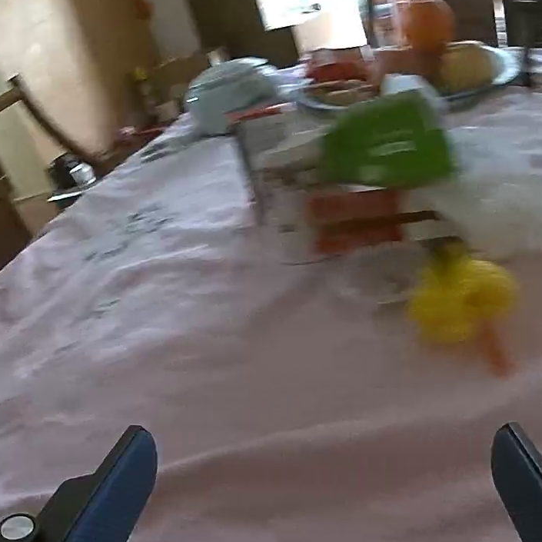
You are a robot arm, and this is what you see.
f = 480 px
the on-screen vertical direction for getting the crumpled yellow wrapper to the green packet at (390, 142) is up
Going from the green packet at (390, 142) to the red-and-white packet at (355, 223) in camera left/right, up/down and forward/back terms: 21 millimeters to the left, 50 millimeters down and 16 millimeters forward.
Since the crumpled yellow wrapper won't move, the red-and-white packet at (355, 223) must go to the right in the image to meet it.
